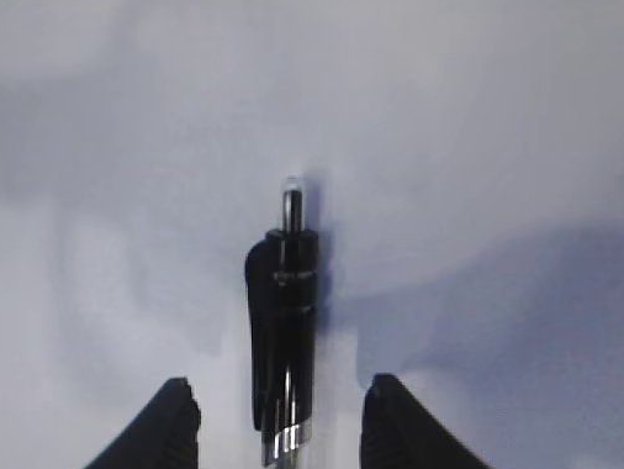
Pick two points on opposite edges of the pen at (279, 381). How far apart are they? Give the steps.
True size ≈ 1.4 cm
Edges: (252, 381), (313, 383)
Apparent size = sqrt((313 - 252)^2 + (383 - 381)^2) = 61 px
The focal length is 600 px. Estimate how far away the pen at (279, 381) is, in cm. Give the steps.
Distance from the camera = focal length * true size / apparent size = 600 * 1.4 / 61 = 13.8 cm
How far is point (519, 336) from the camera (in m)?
0.127
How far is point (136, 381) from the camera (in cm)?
15.5
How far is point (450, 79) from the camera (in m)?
0.118
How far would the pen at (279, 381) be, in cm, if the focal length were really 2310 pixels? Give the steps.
Distance from the camera = focal length * true size / apparent size = 2310 * 1.4 / 61 = 53.0 cm
